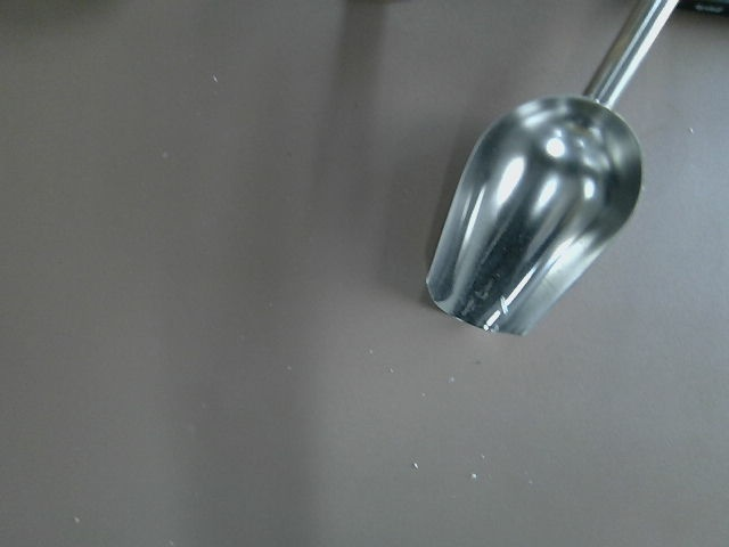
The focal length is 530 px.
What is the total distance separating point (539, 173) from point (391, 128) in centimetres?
9.4

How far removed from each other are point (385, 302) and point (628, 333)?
0.159 meters

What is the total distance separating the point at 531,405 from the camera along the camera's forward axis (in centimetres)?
34.7

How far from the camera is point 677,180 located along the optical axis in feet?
1.098

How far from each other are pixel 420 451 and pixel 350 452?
0.154ft

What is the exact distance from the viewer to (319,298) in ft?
1.114

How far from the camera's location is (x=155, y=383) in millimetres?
344

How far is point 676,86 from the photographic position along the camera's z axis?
32.9 centimetres

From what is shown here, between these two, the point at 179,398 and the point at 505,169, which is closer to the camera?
the point at 505,169

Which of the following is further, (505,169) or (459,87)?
(459,87)

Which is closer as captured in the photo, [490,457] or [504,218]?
[504,218]

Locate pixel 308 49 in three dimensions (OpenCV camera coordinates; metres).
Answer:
(-0.036, -0.137, 0.326)

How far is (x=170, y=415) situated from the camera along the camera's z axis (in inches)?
13.61

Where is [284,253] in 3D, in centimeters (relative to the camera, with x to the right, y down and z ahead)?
(-5.2, -1.2, 33.7)

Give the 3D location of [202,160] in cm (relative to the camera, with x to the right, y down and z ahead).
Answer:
(-10.3, -7.0, 33.1)

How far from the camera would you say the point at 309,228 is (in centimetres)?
33.6

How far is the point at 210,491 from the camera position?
0.351m

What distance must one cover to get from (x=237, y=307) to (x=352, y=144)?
0.127m

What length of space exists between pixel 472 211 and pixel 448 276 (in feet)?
0.136

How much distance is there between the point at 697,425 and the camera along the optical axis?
13.74 inches

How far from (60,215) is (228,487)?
0.206 meters
